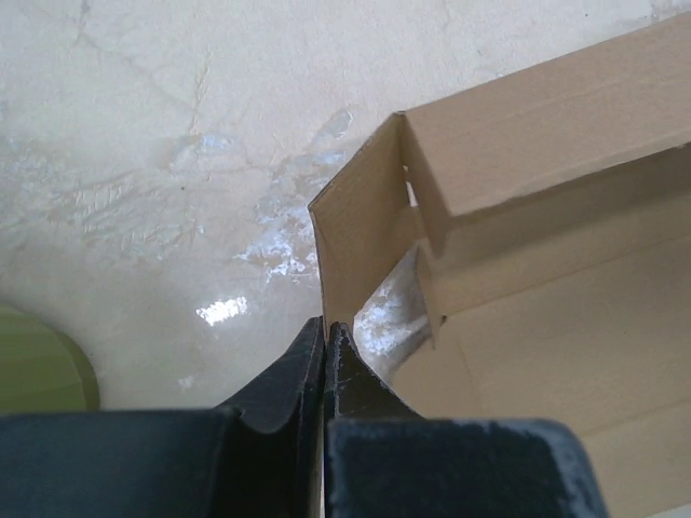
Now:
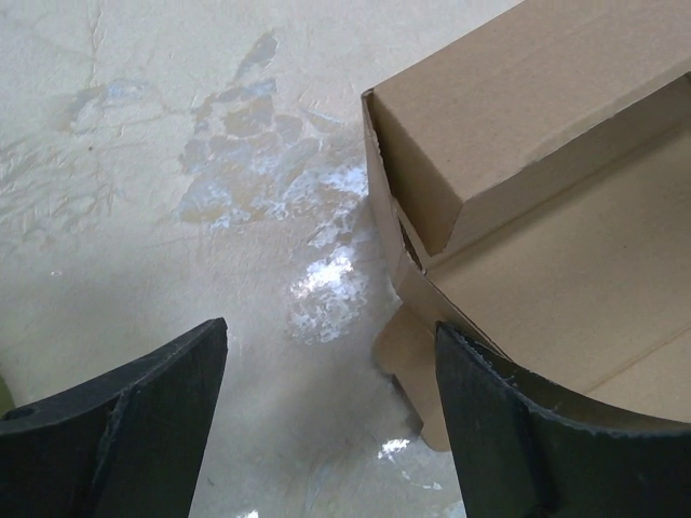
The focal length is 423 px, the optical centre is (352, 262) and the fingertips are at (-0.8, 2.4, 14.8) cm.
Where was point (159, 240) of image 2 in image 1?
[227, 275]
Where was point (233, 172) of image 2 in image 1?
[296, 227]
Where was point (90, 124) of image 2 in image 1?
[185, 167]
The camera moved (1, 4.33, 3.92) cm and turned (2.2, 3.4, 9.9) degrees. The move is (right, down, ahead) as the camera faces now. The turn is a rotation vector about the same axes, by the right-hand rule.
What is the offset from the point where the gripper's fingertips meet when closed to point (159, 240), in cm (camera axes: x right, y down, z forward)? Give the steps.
Same point in image 1: (227, 275)
Lens distortion: small
Corrected for the turn = (227, 275) rotated by (-2.2, -3.4, -9.9) degrees = (205, 316)
Parallax in y = 316 - 240 = 76 px
Pixels from centre = 316 - 262 = 54 px
Depth = (focal length × move down - pixels from centre × move ahead) / parallax = (423 × 4.33 - 54 × 3.92) / 76 = (1831.59 - 211.68) / 76 = 1619.91 / 76 = 21.3 cm
Right of the camera = (x - centre x) × depth / focal length = (159 - 352) × 21.3 / 423 = -9.7 cm
Down from the camera = (y - centre y) × depth / focal length = (240 - 262) × 21.3 / 423 = -1.1 cm
Offset = (right, down, depth) - fingertips = (-9.7, -1.1, 21.3) - (-0.8, 2.4, 14.8) = (-8.9, -3.5, 6.5) cm
Would closing now pinch that exact spot? no
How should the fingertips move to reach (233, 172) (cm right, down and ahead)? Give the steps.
Same point in image 1: (296, 227)
Lens distortion: small
Corrected for the turn = (296, 227) rotated by (-2.2, -3.4, -9.9) degrees = (267, 255)
Parallax in y = 255 - 172 = 83 px
Pixels from centre = 255 - 262 = -7 px
Depth = (focal length × move down - pixels from centre × move ahead) / parallax = (423 × 4.33 - (-7) × 3.92) / 83 = (1831.59 - (-27.44)) / 83 = 1859.03 / 83 = 22.4 cm
Right of the camera = (x - centre x) × depth / focal length = (233 - 352) × 22.4 / 423 = -6.3 cm
Down from the camera = (y - centre y) × depth / focal length = (172 - 262) × 22.4 / 423 = -4.8 cm
Offset = (right, down, depth) - fingertips = (-6.3, -4.8, 22.4) - (-0.8, 2.4, 14.8) = (-5.5, -7.2, 7.6) cm
Would closing now pinch that exact spot? no
